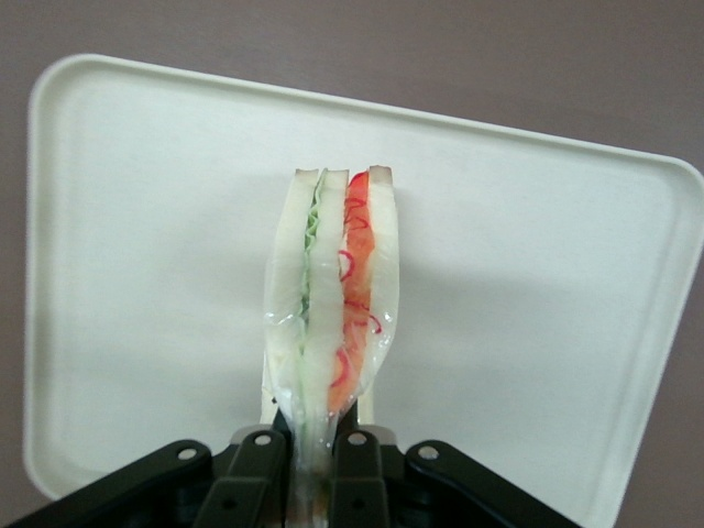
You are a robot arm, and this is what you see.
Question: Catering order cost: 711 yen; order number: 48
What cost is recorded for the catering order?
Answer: The recorded cost of the catering order is 711 yen.

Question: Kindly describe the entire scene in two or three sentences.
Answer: A pale rectangular tray with rounded corners rests on a plain greyish-brown surface. In front of it, a sandwich in clear wrapping, with white bread and layers of green and orange-red filling, stands between the black jaws of a gripper. Nothing else is visible on the tray.

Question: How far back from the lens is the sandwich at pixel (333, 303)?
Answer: 14 cm.

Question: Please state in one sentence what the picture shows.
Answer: A black gripper is positioned at a plastic-wrapped sandwich with green and orange-red fillings, above a pale tray.

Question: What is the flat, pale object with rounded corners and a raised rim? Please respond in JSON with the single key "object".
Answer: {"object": "tray"}

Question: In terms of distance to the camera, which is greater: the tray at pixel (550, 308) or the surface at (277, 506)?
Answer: The tray at pixel (550, 308).

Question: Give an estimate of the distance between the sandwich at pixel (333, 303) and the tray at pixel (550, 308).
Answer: 18 cm.

